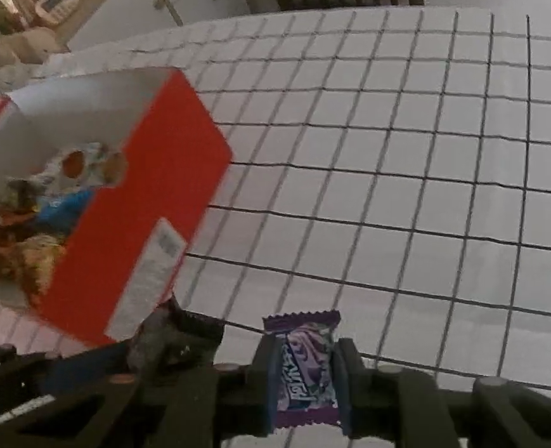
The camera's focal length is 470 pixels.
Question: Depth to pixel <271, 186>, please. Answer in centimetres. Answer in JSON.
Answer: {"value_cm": 38.4}

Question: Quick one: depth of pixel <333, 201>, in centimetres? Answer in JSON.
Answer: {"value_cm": 35.4}

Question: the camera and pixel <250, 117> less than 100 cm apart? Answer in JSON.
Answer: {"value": true}

